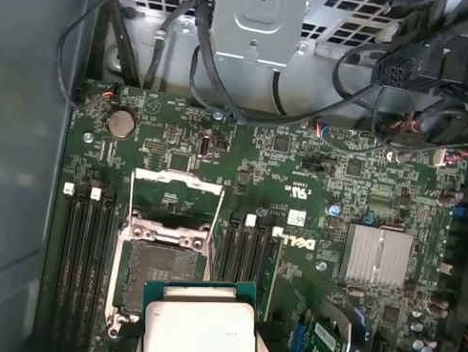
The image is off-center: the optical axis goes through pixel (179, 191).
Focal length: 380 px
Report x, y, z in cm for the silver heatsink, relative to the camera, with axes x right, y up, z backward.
(15.0, -4.6, -28.3)
